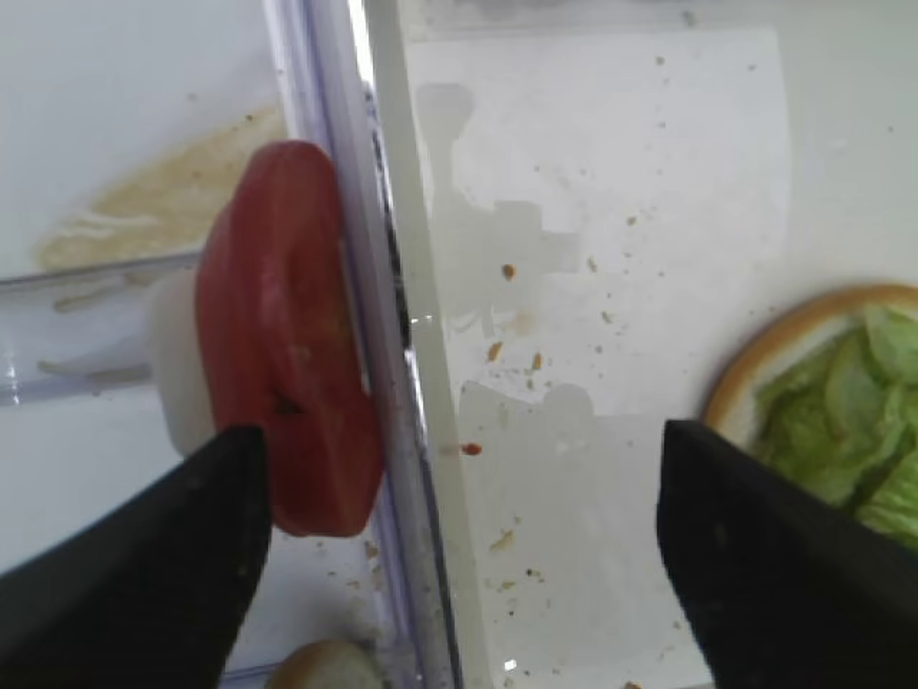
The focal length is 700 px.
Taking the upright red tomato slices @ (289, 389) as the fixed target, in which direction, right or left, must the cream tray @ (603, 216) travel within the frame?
left
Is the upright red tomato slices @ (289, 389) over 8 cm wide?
no
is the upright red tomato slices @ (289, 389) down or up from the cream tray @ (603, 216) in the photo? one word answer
down
